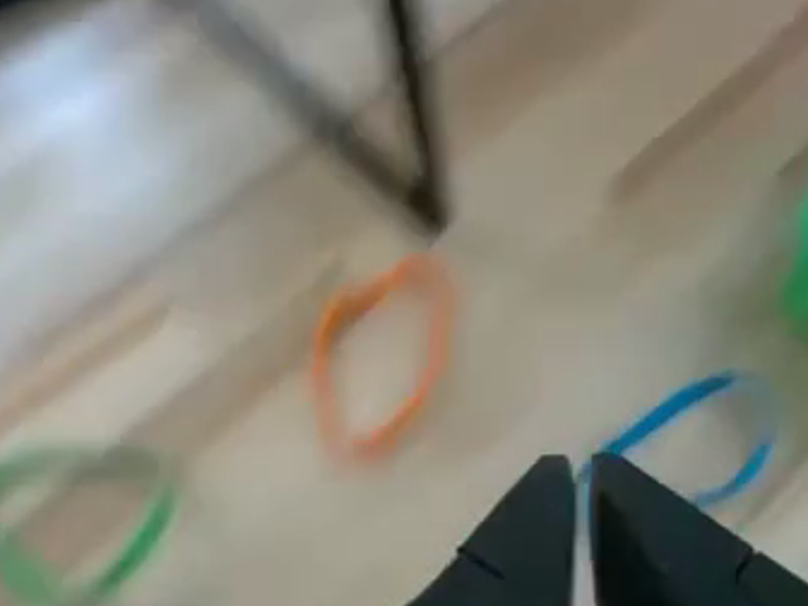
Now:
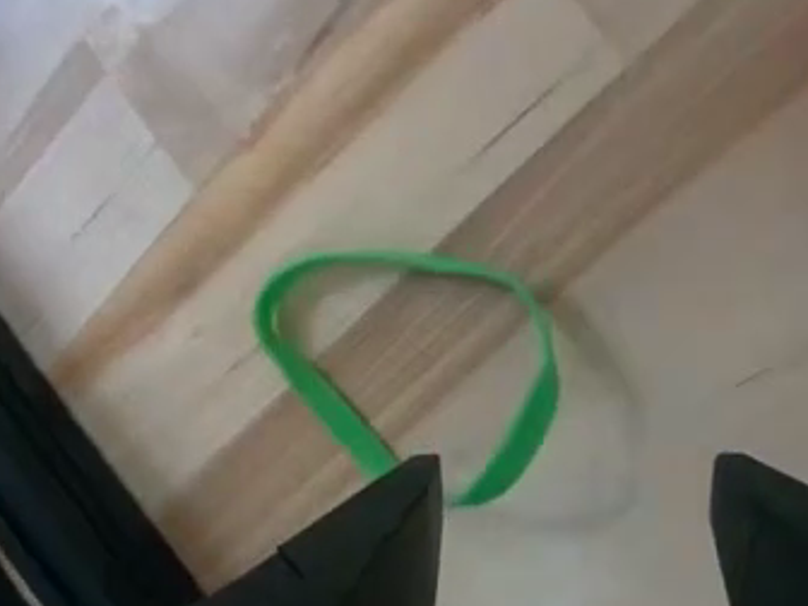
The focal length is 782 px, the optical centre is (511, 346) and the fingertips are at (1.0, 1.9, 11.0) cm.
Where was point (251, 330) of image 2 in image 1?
out of view
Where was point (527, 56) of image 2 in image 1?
[160, 360]
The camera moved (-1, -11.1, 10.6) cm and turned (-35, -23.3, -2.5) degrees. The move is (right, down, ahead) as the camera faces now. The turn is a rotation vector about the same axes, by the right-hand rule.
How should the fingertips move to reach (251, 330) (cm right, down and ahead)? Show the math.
Match in image 1: out of view, so can't triangulate
Depth: about 16.3 cm
Right of the camera = (x - centre x) * depth / focal length = (251 - 511) * 16.3 / 782 = -5.4 cm
Down from the camera = (y - centre y) * depth / focal length = (330 - 346) * 16.3 / 782 = -0.3 cm
Offset = (right, down, depth) - fingertips = (-5.4, -0.3, 16.3) - (1.0, 1.9, 11.0) = (-6.4, -2.2, 5.3) cm
Between the fingers? no
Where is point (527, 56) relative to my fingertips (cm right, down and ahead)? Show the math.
Match in image 1: (160, 360)
Lens distortion: small
With the camera's turn undone = (160, 360) rotated by (35, 23.3, 2.5) degrees = (487, -172)
Parallax in y = -172 - 56 = -228 px
Pixels from centre = -172 - 346 = -518 px
Depth = (focal length * move down - pixels from centre * move ahead) / parallax = (782 * (-11.1) - (-518) * 10.6) / (-228) = (-8680.2 - (-5490.8)) / (-228) = -3189.4 / (-228) = 14.0 cm
Right of the camera = (x - centre x) * depth / focal length = (527 - 511) * 14.0 / 782 = 0.3 cm
Down from the camera = (y - centre y) * depth / focal length = (56 - 346) * 14.0 / 782 = -5.2 cm
Offset = (right, down, depth) - fingertips = (0.3, -5.2, 14.0) - (1.0, 1.9, 11.0) = (-0.7, -7.1, 3.0) cm
Between the fingers? no
